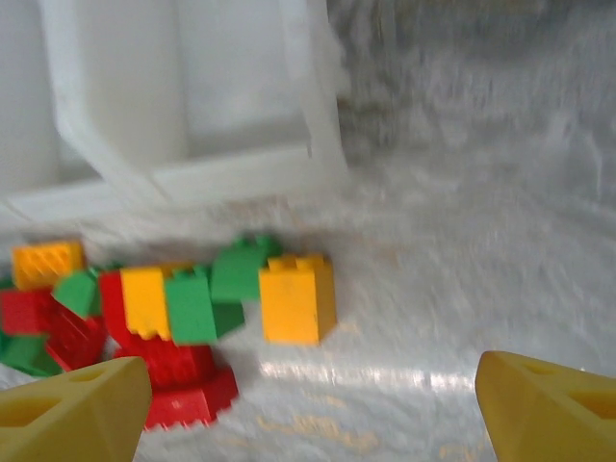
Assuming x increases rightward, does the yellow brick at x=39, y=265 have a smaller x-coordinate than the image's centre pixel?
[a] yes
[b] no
a
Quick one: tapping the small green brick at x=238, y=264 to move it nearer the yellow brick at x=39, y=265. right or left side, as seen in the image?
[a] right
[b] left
a
